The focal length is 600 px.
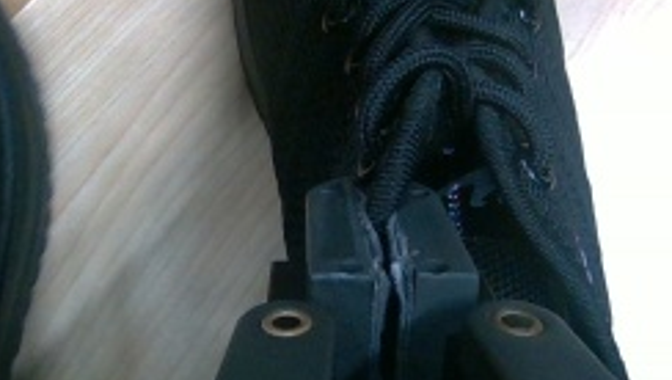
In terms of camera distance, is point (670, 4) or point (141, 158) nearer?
point (141, 158)

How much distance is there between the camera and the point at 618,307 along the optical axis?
20.5cm

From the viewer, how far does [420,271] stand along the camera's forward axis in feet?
0.263

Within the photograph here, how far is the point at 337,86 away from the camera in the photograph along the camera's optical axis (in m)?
0.133

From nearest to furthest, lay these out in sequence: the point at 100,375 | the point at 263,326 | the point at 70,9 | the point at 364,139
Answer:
the point at 263,326 < the point at 364,139 < the point at 100,375 < the point at 70,9

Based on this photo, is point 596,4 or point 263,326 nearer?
point 263,326

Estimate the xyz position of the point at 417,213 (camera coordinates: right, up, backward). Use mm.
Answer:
(13, -4, -96)

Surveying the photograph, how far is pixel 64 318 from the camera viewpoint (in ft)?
0.626

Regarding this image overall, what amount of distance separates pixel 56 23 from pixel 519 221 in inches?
7.12

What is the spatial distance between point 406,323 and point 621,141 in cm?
16.7

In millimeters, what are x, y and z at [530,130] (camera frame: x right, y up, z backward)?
(34, 10, -106)

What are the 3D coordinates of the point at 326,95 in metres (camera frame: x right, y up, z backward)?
(-0.002, 0.021, -0.136)

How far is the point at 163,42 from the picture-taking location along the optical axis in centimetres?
21.1

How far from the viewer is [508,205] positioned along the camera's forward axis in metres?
0.101

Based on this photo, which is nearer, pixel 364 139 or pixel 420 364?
pixel 420 364

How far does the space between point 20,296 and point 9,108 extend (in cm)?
5.7

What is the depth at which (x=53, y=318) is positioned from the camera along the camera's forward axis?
19.0 cm

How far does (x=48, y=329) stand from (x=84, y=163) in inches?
2.21

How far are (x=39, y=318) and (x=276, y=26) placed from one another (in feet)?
0.400

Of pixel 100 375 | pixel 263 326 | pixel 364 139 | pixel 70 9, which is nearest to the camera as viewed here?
pixel 263 326

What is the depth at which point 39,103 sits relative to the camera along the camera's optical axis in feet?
0.652

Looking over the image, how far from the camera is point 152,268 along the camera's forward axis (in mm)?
196

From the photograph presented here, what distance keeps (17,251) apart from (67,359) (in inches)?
1.61
